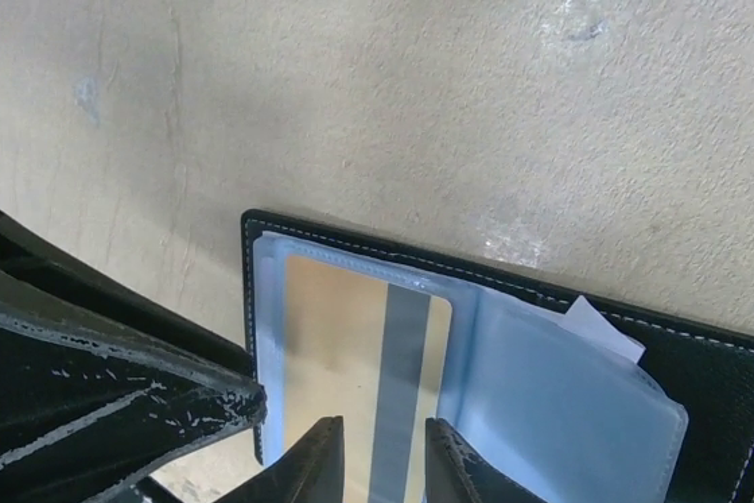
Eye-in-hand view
In which direction and by how much should the end effector translate sideways to align with the gold credit card located at (364, 324) (millimeters)?
Answer: left 5 millimeters
Is the card holder located at (725, 371) on the left or right of the gripper as seen in the photo?
a) right
b) left
Answer: a
If the gripper moves 60 millimeters in the direction it points, is it still short of the gold credit card located at (364, 324), or not?
a) No
b) Yes
Answer: a
